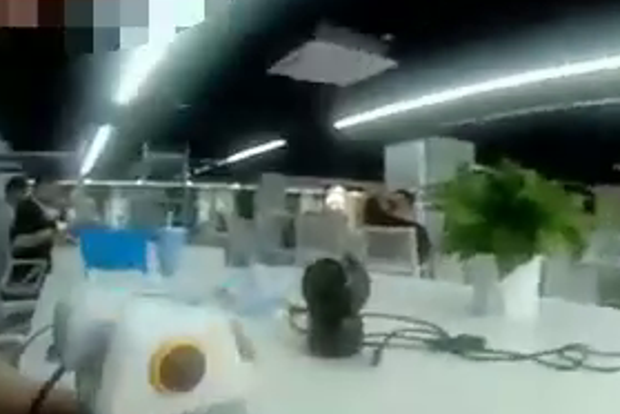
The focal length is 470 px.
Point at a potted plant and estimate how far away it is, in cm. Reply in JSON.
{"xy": [510, 214], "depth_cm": 85.2}
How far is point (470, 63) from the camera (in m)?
4.028
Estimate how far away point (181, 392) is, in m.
0.189
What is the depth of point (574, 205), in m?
0.845
